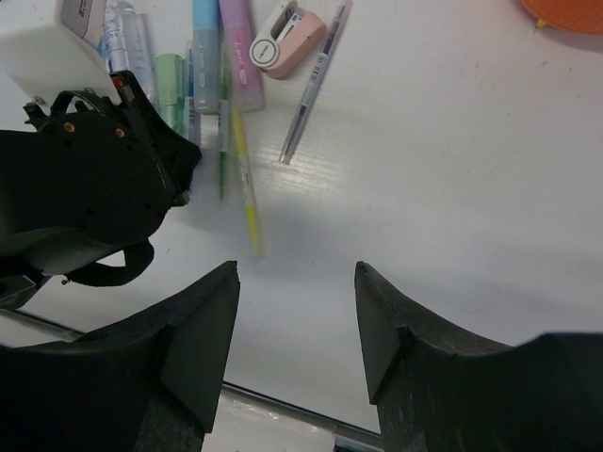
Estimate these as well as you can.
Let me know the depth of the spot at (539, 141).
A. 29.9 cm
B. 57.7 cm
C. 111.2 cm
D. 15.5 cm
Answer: A
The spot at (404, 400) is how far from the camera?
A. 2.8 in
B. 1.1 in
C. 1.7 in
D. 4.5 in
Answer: A
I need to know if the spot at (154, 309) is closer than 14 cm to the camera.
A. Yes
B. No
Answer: A
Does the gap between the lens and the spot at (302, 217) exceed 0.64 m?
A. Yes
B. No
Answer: B
